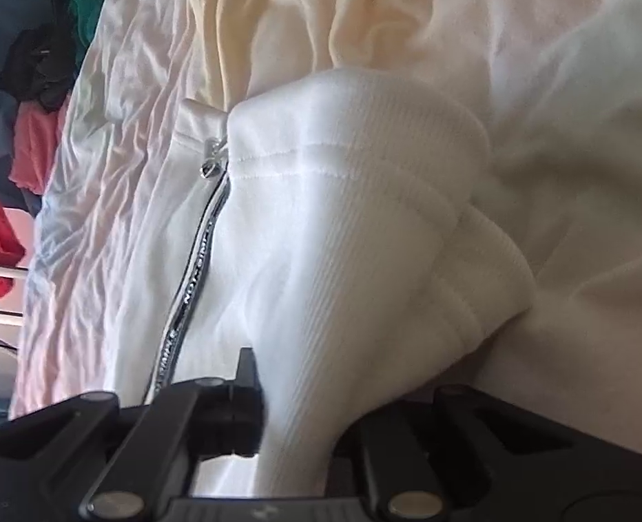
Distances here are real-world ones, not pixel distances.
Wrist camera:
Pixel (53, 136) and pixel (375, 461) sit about 132.2 cm from each other.
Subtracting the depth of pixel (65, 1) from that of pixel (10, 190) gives 28.6 cm.
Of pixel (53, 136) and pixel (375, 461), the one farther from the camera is pixel (53, 136).
